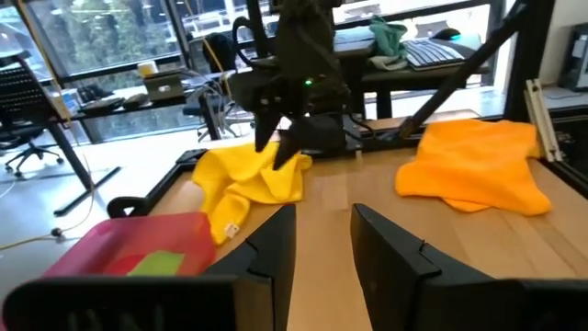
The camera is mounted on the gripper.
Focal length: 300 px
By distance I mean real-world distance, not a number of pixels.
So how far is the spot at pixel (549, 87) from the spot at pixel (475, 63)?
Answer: ~3035 mm
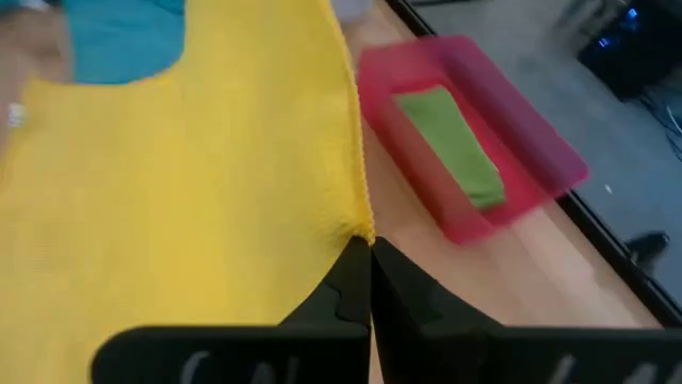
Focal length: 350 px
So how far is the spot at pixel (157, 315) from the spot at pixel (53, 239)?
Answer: ~108 mm
